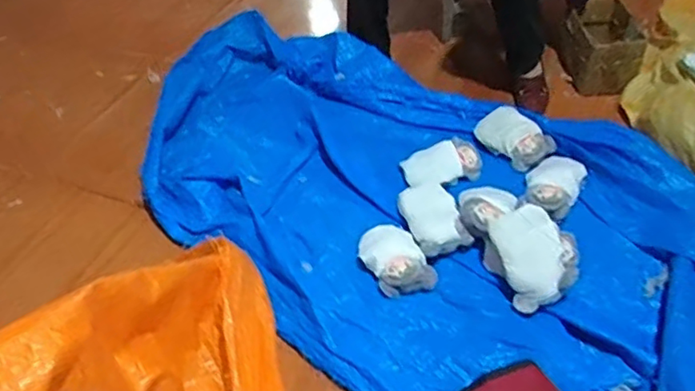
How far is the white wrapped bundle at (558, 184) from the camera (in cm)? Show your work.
Endpoints: (582, 163), (550, 216)
True size: about 14.3 cm
Apparent size = sqrt((582 - 550)^2 + (216 - 163)^2) = 62 px
Focal length: about 590 px
Distance = focal length * true size / apparent size = 590 * 14.3 / 62 = 136.1 cm
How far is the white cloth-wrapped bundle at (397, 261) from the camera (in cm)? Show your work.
Endpoints: (373, 227), (416, 291)
True size: about 16.3 cm
Apparent size = sqrt((416 - 373)^2 + (291 - 227)^2) = 77 px
Distance = focal length * true size / apparent size = 590 * 16.3 / 77 = 124.9 cm
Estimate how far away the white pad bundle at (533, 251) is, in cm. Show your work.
Endpoints: (520, 205), (554, 302)
True size: about 20.6 cm
Apparent size = sqrt((554 - 520)^2 + (302 - 205)^2) = 103 px
Distance = focal length * true size / apparent size = 590 * 20.6 / 103 = 118.0 cm
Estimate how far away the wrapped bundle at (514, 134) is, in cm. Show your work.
Endpoints: (485, 116), (543, 158)
True size: about 18.1 cm
Apparent size = sqrt((543 - 485)^2 + (158 - 116)^2) = 72 px
Distance = focal length * true size / apparent size = 590 * 18.1 / 72 = 148.3 cm
